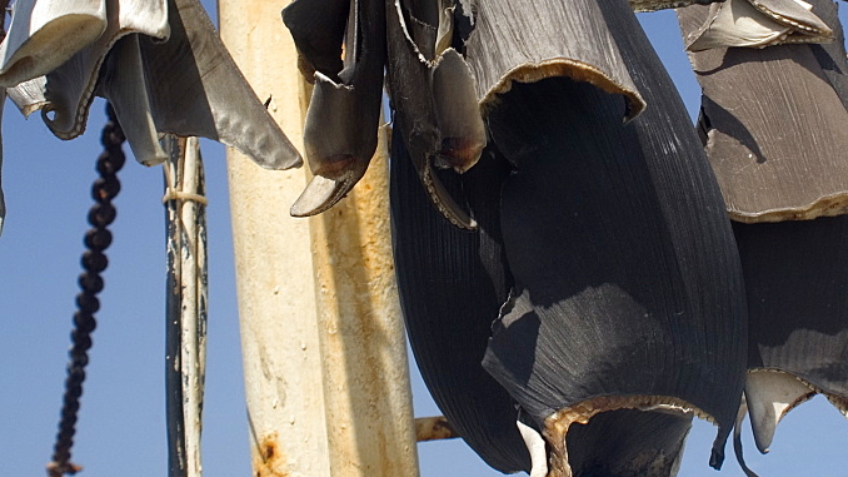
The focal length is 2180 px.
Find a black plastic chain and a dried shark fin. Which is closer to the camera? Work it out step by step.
Black plastic chain: at (90, 287), depth ≈ 213.4 cm
Dried shark fin: at (193, 35), depth ≈ 166.7 cm
Comparison: 166.7 < 213.4
Answer: dried shark fin
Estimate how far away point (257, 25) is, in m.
1.957
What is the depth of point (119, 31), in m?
1.609
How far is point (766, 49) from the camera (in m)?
1.890
